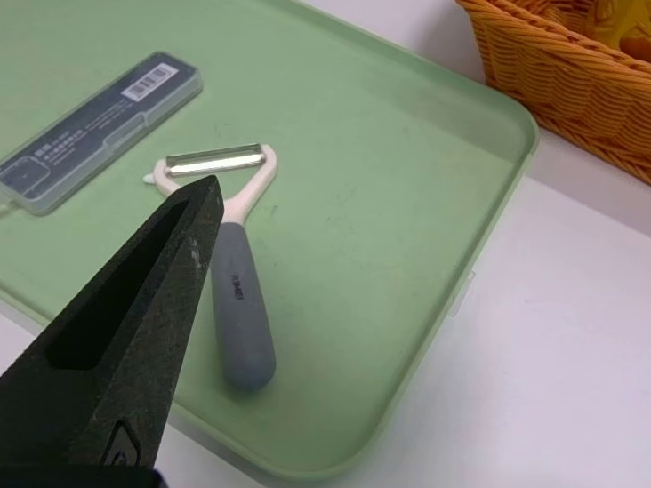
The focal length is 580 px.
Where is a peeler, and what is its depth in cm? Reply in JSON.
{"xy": [238, 286], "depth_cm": 25.8}
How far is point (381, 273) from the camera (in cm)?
29.8
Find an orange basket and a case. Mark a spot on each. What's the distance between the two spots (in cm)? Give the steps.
Orange basket: at (617, 108), depth ~ 32.5 cm
Case: at (101, 131), depth ~ 31.0 cm
Gap in the image plane ~ 28.4 cm
Depth gap = 32.5 - 31.0 = 1.5 cm
Distance = sqrt(gap in the image plane**2 + depth gap**2) = sqrt(28.4**2 + 1.5**2) = 28.4 cm
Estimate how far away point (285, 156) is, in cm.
33.6
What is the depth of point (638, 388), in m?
0.28
